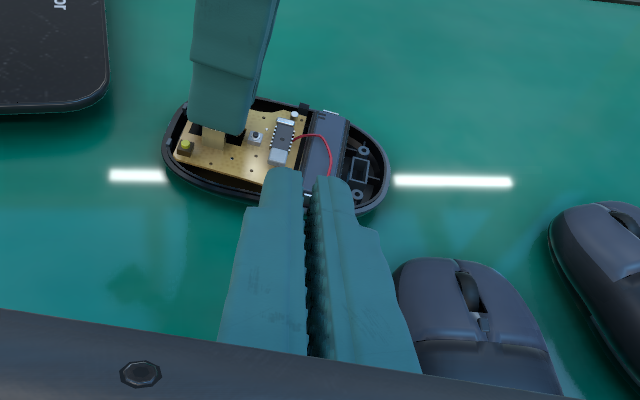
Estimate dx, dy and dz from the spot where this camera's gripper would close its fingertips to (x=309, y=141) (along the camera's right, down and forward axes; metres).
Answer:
(0.001, -0.029, 0.077)

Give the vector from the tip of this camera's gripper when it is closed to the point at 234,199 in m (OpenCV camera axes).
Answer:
(-0.032, -0.002, 0.061)

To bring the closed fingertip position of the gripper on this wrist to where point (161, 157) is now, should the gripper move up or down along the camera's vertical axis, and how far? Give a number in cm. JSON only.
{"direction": "up", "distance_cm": 2.1}

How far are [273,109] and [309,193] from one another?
2.38 inches

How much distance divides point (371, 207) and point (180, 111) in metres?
0.10

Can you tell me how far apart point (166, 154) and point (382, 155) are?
3.98 inches

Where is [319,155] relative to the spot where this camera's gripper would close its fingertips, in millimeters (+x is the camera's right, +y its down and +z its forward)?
(6, -22, 70)

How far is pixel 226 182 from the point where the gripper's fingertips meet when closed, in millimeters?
78

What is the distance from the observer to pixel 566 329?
249 mm

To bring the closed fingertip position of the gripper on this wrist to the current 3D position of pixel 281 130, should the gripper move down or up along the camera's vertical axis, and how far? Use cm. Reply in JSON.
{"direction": "up", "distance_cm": 3.5}

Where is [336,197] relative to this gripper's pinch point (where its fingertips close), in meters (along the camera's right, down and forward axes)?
(0.011, -0.003, -0.022)

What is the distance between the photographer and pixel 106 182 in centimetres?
24.4

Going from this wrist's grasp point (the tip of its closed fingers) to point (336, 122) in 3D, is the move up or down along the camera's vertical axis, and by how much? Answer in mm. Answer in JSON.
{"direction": "up", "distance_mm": 39}

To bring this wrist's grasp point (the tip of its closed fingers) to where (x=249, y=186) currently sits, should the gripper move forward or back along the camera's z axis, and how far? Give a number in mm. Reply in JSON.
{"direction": "forward", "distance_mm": 70}

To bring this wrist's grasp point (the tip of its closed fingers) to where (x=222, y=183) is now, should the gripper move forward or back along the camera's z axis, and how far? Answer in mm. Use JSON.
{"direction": "forward", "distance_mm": 68}

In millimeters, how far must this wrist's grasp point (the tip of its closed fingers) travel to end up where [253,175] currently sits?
70

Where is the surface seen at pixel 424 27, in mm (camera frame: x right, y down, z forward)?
(68, -112, 364)

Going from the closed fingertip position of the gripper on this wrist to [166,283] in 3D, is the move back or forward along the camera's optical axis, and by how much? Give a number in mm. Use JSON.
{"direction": "forward", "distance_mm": 37}

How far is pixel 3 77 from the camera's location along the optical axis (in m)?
0.24

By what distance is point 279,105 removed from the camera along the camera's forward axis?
28.0cm
